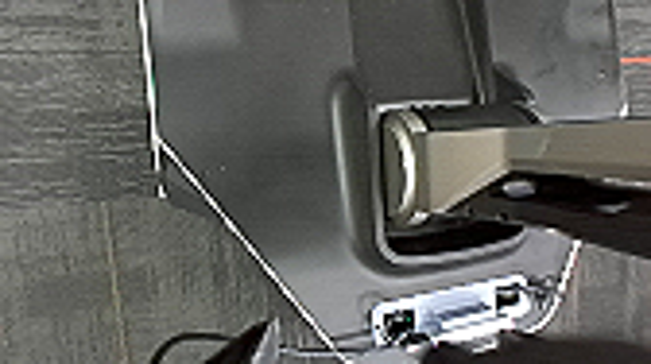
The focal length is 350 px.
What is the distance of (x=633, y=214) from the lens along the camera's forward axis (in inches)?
8.78

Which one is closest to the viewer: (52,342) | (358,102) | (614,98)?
(358,102)

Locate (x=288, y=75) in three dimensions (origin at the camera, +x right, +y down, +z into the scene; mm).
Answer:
(-36, -130, 388)

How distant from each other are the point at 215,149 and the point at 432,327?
1.085ft

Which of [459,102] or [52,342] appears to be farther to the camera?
[52,342]

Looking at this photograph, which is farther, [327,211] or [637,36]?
[637,36]

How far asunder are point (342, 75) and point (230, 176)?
0.174 meters

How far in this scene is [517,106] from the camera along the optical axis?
0.383 meters

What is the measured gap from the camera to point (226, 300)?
70.4 centimetres

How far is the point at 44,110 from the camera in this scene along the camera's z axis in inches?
22.60

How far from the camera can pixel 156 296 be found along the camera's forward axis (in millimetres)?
665

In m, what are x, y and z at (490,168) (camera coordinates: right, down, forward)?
(0.137, -0.019, 0.281)

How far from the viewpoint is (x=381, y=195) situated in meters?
0.380

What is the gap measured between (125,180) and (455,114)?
1.835 ft

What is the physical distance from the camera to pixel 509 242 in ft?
1.407

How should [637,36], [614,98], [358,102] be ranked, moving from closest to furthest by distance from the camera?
1. [358,102]
2. [614,98]
3. [637,36]

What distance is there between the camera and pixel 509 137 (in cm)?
26.4

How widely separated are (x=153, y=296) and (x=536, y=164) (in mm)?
669

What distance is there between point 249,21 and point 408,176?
239mm

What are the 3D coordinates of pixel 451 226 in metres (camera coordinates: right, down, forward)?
(0.178, 0.048, 0.474)

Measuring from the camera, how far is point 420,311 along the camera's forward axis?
16.77 inches

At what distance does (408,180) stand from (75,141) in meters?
0.571
